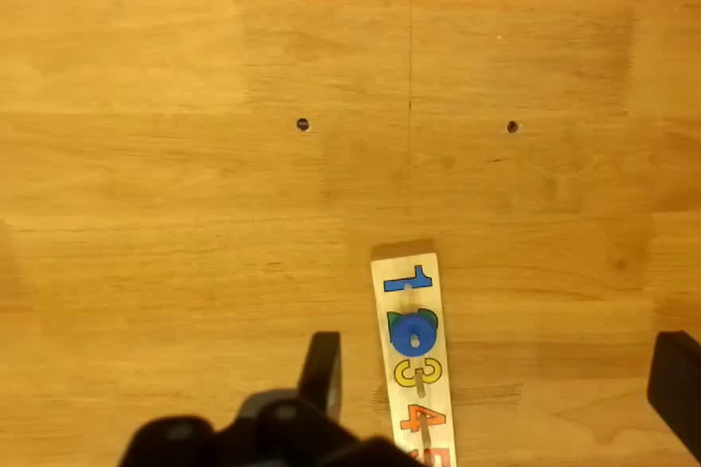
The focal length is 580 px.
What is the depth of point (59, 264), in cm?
46.4
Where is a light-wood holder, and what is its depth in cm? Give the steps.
Location: (400, 396)
Edges: (385, 371), (448, 364)
Size in pixels = √((448 − 385)² + (371 − 364)²) = 63 px
Real size ≈ 5.5 cm
Depth = focal length × real size ÷ size in pixels = 580 × 5.5 ÷ 63 = 50.6 cm
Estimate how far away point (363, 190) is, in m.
0.46
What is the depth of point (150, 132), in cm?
43.5
